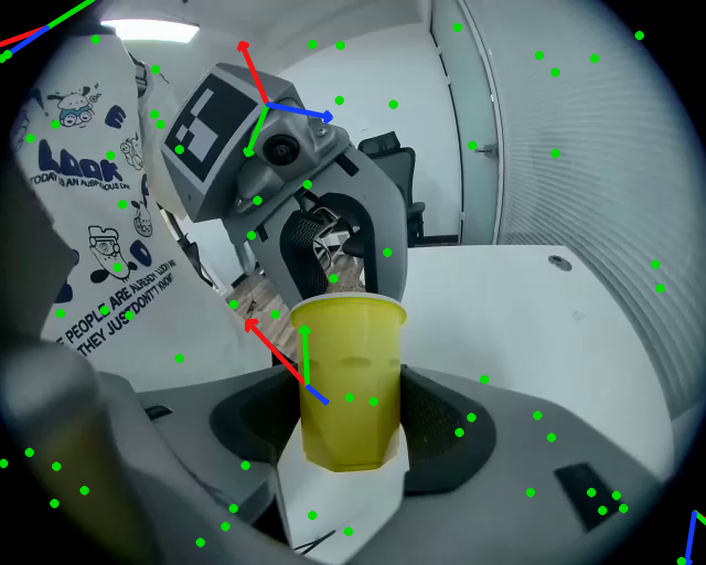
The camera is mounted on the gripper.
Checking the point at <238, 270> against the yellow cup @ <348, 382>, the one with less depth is the yellow cup @ <348, 382>.
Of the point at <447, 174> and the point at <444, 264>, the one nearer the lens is the point at <444, 264>.
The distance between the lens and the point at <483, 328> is 20.7 cm.
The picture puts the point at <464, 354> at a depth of 18.8 cm.
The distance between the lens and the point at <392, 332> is 9.5 cm.
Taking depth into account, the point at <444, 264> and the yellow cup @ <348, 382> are 35.5 cm apart.
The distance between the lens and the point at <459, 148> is 116.9 cm.
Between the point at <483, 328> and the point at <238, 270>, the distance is 280.2 cm.
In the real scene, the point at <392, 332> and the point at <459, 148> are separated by 193.5 cm, point to point.
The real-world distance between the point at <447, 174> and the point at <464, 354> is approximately 183.5 cm.
